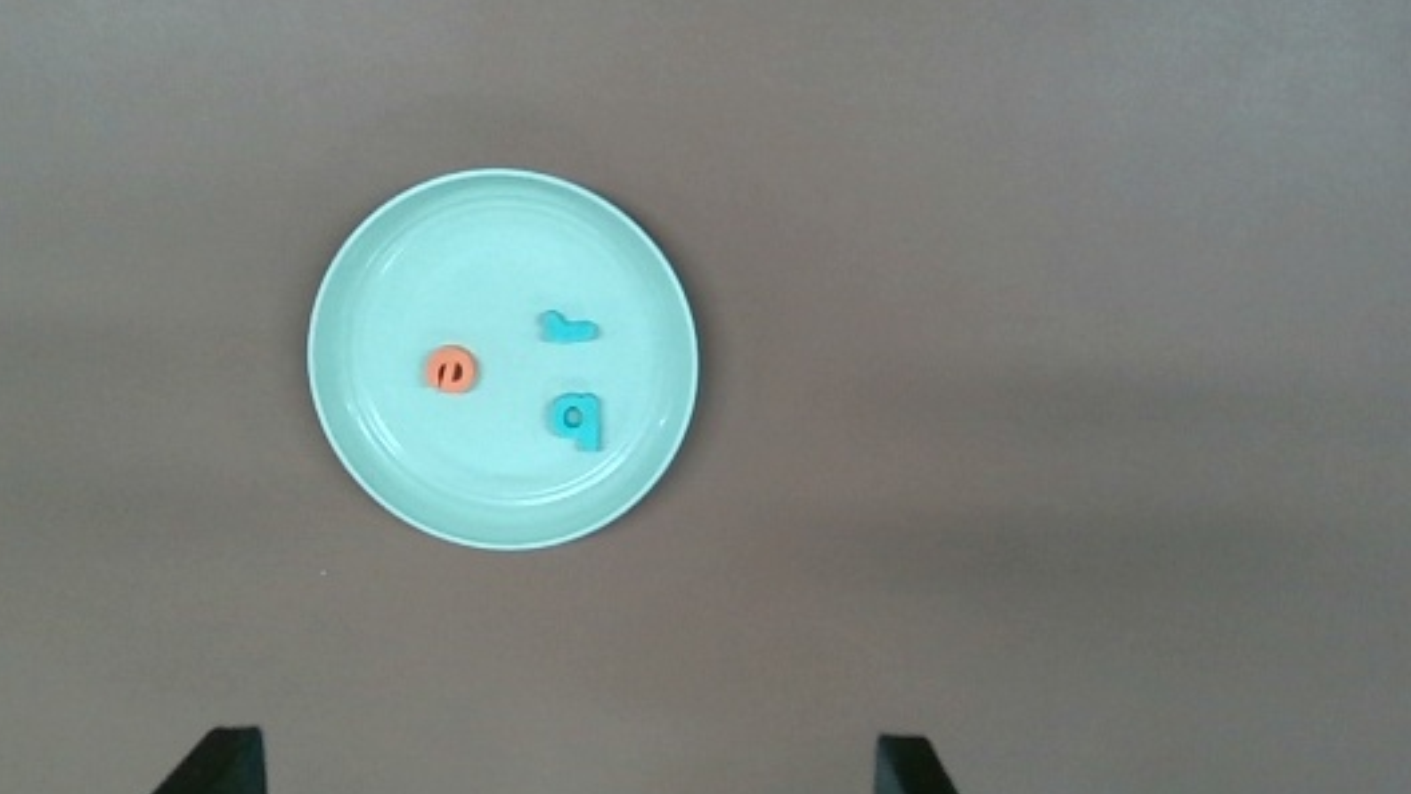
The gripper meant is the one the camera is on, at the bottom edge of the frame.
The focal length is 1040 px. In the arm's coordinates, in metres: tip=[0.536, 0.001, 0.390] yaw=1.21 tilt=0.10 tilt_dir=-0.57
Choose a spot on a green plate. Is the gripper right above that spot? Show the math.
Green plate: pixel (487, 493)
Spot straight below the gripper: (635, 337)
Gap right in the image ~ -0.081 m
Gap up in the image ~ -0.085 m
Image right, in the arm's axes = (cos(yaw), sin(yaw)) = (cos(1.21), sin(1.21)) = (0.353, 0.936)
Image up, in the arm's axes = (-sin(yaw), cos(yaw)) = (-0.936, 0.353)
Move = gap right * image right + gap up * image up = -0.081 * (0.353, 0.936) + (-0.085) * (-0.936, 0.353) = (0.051, -0.106) m
Goal = tip + move = (0.536, 0.001) + (0.051, -0.106) = (0.587, -0.105) m
Length of the move = sqrt(0.051**2 + (-0.106)**2) = 0.118 m
Lined up (within 0.02 m)? 0.118 >= 0.02, so no
